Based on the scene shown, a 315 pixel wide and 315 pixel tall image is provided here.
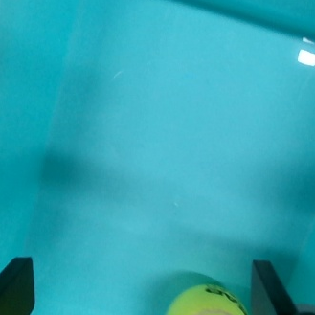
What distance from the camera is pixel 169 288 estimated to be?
0.983ft

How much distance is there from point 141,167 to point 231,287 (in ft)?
0.390

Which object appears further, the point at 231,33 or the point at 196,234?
the point at 196,234

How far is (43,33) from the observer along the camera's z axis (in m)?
0.235

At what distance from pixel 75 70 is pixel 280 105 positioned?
0.148 m

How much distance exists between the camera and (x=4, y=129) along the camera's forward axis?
0.762ft

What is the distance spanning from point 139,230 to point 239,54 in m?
0.151

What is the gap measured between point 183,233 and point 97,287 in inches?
3.31

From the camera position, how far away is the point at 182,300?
10.42 inches

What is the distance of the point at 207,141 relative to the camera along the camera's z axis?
0.881 feet

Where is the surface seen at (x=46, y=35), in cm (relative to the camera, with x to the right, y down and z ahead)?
(-7.2, -7.9, 23.8)

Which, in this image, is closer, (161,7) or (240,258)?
(161,7)

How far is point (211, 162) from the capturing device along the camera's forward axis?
0.892ft

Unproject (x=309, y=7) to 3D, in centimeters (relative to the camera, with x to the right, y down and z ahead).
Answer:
(9.2, -9.0, 21.4)

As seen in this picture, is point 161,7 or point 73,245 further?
point 73,245

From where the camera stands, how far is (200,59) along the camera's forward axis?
0.255m

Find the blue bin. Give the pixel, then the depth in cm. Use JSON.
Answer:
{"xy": [15, 122], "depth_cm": 24.0}

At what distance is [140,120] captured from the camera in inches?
10.58
